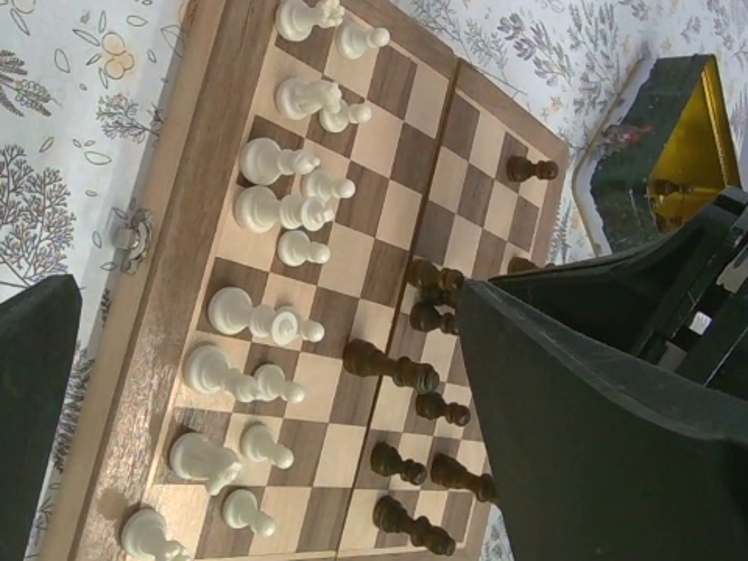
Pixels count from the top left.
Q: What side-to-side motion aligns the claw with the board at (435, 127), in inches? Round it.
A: right: 3 in
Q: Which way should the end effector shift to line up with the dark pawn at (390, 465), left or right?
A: right
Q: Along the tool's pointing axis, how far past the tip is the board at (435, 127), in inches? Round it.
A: 7 in
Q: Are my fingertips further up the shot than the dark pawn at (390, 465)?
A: yes
